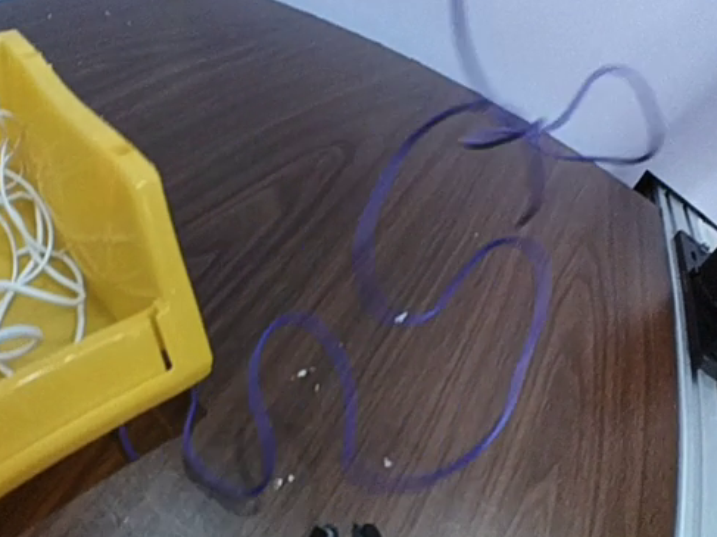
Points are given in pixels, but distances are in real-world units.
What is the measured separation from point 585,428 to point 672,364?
119 mm

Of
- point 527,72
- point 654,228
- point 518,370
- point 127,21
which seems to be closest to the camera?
point 518,370

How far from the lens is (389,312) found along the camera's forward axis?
237mm

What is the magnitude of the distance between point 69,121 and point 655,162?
59.5 cm

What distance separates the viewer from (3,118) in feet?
0.593

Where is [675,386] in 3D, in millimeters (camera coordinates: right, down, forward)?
(207, 74, 272)

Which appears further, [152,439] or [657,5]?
[657,5]

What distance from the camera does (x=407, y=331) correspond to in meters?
0.232

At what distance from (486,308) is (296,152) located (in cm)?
15.3

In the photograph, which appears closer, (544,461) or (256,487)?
(256,487)

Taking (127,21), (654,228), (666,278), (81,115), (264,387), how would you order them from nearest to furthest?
1. (81,115)
2. (264,387)
3. (666,278)
4. (127,21)
5. (654,228)

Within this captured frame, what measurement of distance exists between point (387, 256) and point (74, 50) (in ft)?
1.006

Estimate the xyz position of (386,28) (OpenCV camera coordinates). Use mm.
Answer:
(37, -301, 574)

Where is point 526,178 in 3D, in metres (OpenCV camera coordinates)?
(0.141, -0.076, 0.396)

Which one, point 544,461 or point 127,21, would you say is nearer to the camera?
point 544,461

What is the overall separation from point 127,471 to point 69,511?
25 millimetres

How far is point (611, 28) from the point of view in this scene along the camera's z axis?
46.1cm

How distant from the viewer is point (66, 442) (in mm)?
117

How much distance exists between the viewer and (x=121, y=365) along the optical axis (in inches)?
5.19

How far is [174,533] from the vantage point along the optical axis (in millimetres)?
136

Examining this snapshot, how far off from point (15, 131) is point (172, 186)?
9.2cm

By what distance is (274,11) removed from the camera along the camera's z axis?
1.707 ft

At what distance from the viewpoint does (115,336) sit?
13.2cm
